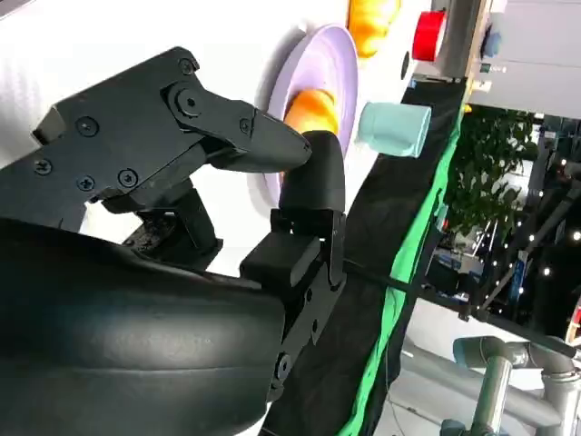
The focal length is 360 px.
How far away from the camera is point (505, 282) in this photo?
4.937 metres

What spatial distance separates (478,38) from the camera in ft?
5.837

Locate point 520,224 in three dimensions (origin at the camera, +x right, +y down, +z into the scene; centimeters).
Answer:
(300.2, 4.7, 460.9)

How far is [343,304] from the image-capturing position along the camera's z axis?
90.3 cm

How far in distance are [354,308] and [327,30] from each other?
70.2cm

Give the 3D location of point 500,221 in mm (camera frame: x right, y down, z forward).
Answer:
(2548, -1, 4291)

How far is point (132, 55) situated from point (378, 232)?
33.09 inches

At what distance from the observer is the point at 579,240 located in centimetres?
458.0

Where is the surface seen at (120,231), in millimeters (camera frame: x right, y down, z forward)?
(-99, 6, 206)

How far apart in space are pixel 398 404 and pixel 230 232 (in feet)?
6.369

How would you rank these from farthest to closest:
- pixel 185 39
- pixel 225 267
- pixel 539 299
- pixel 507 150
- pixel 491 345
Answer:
1. pixel 539 299
2. pixel 507 150
3. pixel 491 345
4. pixel 225 267
5. pixel 185 39

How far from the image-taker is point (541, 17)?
181.3cm

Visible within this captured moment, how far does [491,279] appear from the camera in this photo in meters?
4.884

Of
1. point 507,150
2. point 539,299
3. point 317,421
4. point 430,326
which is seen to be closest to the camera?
point 317,421

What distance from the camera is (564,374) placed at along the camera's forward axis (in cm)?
137.5

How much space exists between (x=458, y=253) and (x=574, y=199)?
60.90 inches

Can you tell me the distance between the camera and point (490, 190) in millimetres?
3880

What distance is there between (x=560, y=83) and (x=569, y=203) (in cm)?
316.2

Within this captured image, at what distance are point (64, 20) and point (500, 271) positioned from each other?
5.725 metres

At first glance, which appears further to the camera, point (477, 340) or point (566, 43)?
point (566, 43)

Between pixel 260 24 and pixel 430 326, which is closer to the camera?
pixel 260 24

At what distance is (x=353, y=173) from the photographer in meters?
0.589

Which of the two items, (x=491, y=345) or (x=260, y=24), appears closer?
(x=260, y=24)
